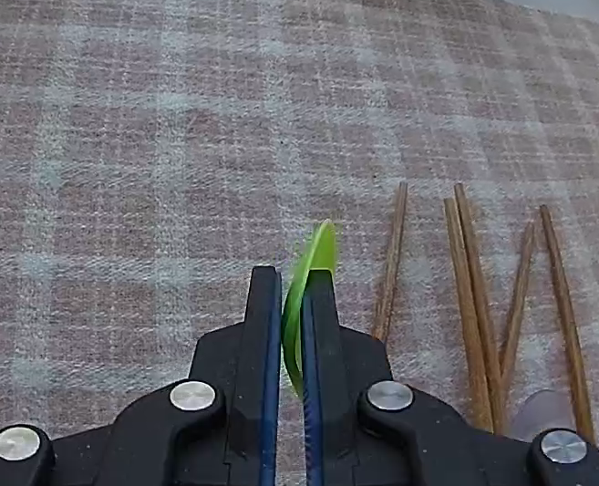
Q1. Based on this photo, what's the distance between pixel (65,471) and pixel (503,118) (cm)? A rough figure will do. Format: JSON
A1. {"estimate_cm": 28}

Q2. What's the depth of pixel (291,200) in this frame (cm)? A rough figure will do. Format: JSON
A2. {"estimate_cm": 23}

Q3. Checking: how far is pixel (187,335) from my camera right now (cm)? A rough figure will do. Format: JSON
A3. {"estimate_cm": 19}

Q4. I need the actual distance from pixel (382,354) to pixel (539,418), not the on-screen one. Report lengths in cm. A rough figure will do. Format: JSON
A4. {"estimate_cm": 15}

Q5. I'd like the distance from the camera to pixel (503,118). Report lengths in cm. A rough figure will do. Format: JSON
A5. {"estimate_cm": 28}

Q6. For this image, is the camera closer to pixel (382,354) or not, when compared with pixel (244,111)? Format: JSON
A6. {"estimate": true}

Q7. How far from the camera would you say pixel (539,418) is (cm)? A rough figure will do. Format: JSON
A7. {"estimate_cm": 21}

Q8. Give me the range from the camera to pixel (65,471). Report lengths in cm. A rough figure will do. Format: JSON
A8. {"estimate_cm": 7}

